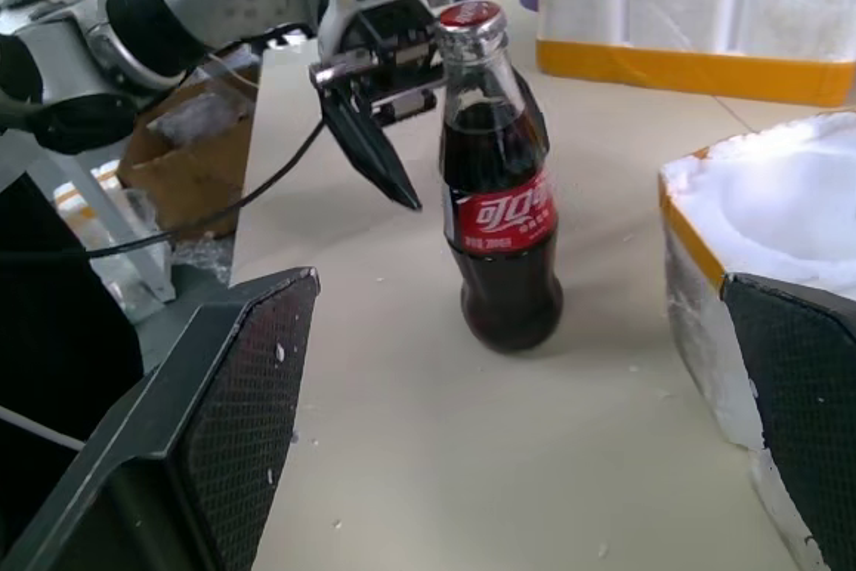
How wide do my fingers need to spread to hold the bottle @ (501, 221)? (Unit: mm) The bottle @ (501, 221): about 44 millimetres.
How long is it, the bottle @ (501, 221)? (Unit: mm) 167 millimetres.
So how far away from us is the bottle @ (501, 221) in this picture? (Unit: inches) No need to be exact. The bottle @ (501, 221) sits about 10 inches away.
